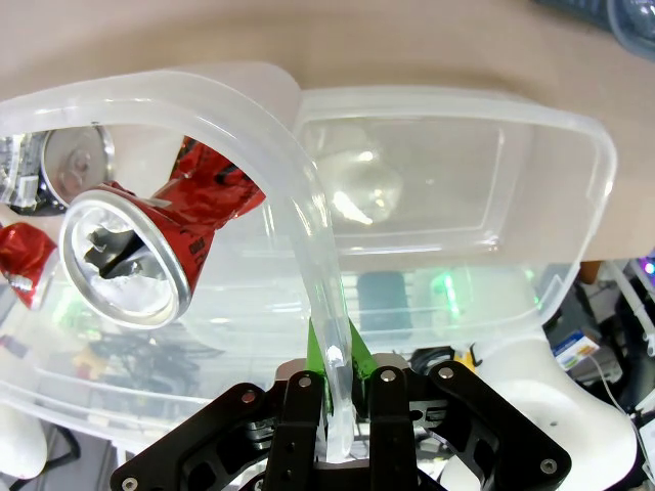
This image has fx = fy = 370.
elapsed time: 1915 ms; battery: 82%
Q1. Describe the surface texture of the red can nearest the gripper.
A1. Its metal side is crushed and creased, with some dark markings on the red.

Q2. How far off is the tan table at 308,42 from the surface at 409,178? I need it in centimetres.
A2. It's about 14.4 cm.

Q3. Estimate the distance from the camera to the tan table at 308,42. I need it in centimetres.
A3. Its depth is about 23.9 cm.

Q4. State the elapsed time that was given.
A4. The elapsed time is 1915 ms.

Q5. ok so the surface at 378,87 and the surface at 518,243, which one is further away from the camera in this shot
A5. It's the surface at 518,243.

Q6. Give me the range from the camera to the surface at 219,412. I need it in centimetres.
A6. 9.6 cm.

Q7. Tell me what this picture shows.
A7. A black robotic gripper with green-lined fingers holds the rim of a clear plastic bin with crushed cans in it, next to another clear container on a tan surface.

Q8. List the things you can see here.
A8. There are crushed drink cans, clear plastic containers, a black gripper with green finger pads, a tan surface, and some white equipment and clutter at the edges.

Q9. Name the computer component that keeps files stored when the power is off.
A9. A storage drive, such as an SSD

